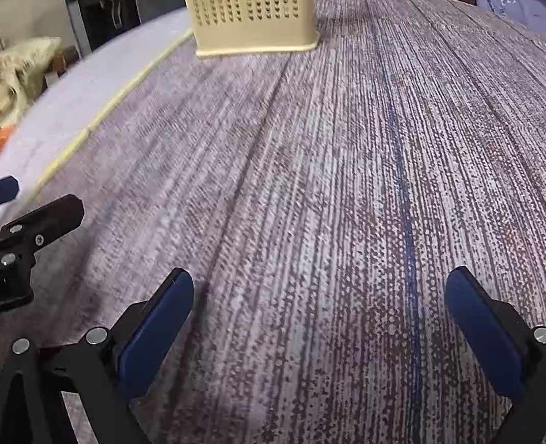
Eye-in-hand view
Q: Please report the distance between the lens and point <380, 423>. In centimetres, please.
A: Maybe 8 cm.
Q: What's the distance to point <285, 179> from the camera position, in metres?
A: The depth is 0.16 m.
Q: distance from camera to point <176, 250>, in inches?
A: About 6 in from the camera.
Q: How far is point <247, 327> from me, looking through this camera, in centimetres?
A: About 12 cm from the camera.
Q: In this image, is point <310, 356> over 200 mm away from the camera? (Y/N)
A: N
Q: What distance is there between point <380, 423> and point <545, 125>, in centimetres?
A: Around 23 cm.
